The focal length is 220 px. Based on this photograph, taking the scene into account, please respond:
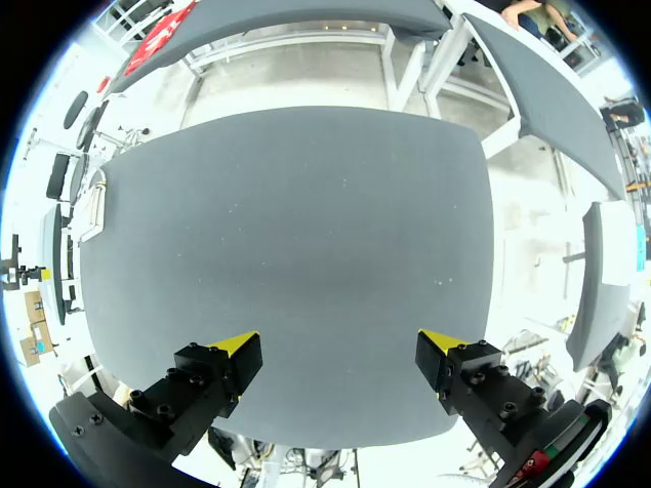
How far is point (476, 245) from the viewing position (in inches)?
12.41

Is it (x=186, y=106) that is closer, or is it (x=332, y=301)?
(x=332, y=301)

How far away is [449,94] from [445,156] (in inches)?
55.72

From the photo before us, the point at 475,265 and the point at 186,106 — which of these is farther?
the point at 186,106

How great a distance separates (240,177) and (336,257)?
214mm

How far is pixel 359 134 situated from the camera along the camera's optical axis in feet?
1.101

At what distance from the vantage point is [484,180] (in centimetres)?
31.9

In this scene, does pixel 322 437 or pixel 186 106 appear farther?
pixel 186 106

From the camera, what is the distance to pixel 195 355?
80 mm

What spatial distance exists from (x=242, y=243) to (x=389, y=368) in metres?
0.323

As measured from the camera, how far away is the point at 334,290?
0.326 metres

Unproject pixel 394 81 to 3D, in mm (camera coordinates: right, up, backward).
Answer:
(445, 1118, -1121)

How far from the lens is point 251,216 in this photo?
33.9cm

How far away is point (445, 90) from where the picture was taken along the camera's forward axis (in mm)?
1126

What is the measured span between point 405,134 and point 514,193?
1143 millimetres

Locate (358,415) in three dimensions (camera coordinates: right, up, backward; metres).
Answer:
(0.057, -0.323, -0.312)

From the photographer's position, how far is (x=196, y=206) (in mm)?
347
